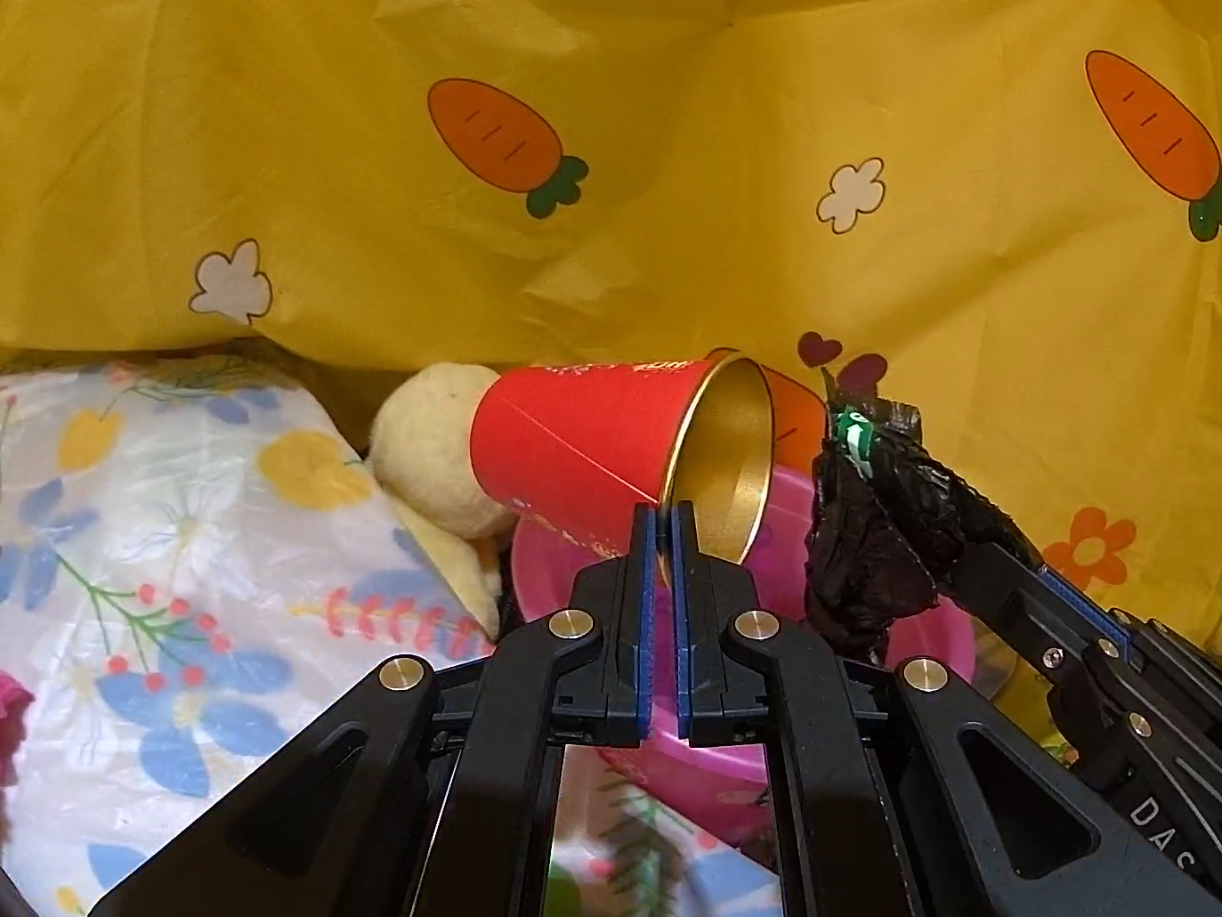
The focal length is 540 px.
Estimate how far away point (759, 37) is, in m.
0.438
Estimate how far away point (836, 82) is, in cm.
40.4
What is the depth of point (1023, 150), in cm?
31.4
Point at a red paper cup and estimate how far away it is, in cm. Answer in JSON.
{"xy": [568, 443], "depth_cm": 14.7}
